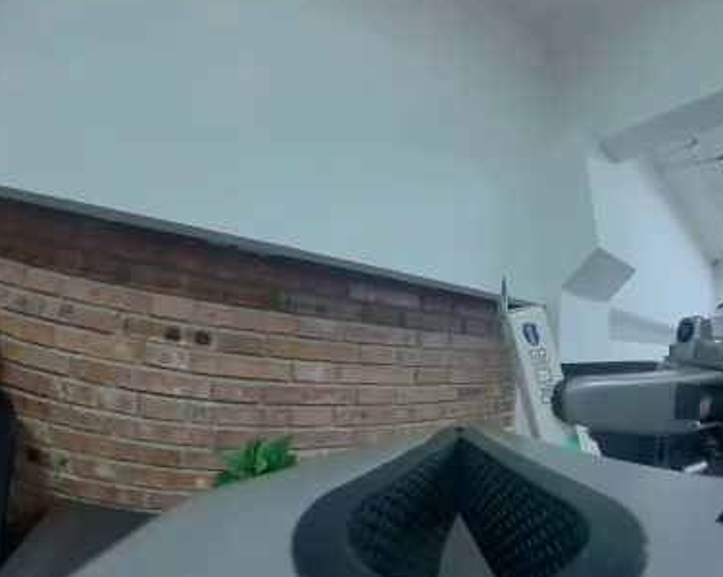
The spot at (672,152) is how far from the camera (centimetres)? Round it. 148 centimetres
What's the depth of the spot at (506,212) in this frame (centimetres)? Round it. 92 centimetres
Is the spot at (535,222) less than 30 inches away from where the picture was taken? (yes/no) no
